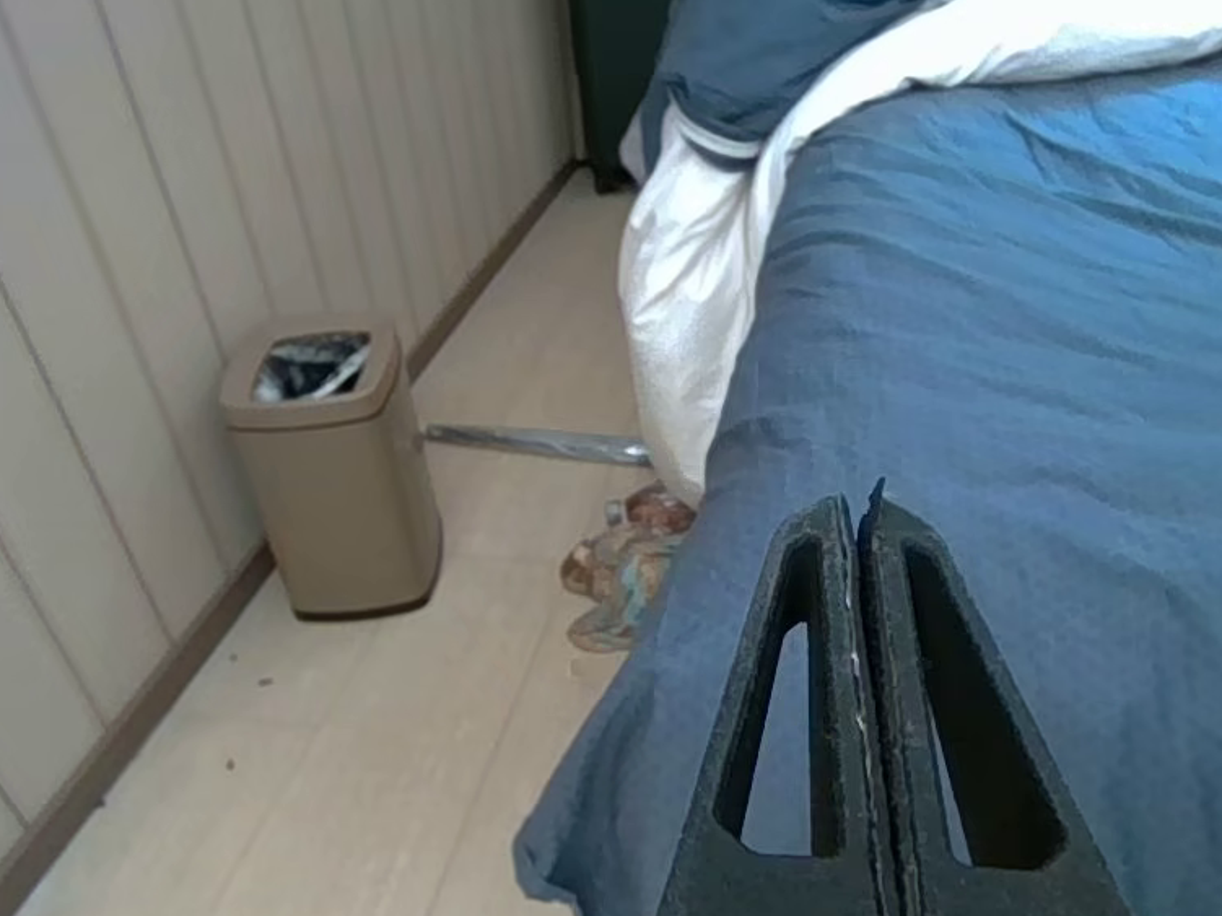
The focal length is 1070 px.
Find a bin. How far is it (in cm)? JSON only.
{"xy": [337, 474], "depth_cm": 96.9}
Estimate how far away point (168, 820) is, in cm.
86.3
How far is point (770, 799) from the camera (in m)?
0.348
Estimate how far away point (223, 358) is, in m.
1.023
